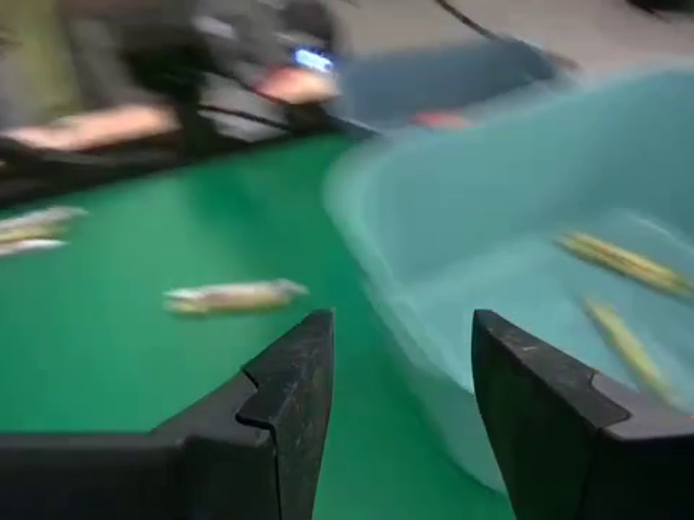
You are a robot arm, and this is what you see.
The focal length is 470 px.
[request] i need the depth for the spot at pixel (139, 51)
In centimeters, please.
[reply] around 41.8 cm
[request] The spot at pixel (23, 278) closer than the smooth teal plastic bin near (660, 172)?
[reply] no
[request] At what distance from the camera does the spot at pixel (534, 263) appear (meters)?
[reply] around 0.346 m
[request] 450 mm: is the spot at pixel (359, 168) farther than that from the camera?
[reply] no
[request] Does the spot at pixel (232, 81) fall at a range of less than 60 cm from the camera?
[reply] yes
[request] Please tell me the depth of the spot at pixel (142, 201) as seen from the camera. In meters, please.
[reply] around 0.476 m
